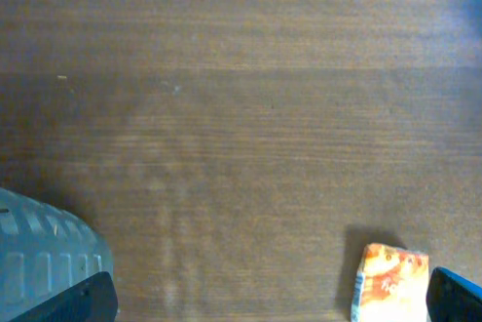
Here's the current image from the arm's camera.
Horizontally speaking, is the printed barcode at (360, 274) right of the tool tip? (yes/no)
yes
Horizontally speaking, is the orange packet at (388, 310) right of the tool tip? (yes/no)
yes
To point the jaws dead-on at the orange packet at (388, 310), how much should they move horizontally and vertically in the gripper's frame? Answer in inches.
right 3.8 inches, then down 5.8 inches
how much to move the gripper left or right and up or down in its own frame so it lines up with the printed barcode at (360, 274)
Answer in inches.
right 3.0 inches, then down 5.0 inches
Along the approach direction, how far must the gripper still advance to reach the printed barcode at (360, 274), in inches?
5.5 inches
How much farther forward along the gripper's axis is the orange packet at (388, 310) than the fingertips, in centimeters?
11.9 centimeters
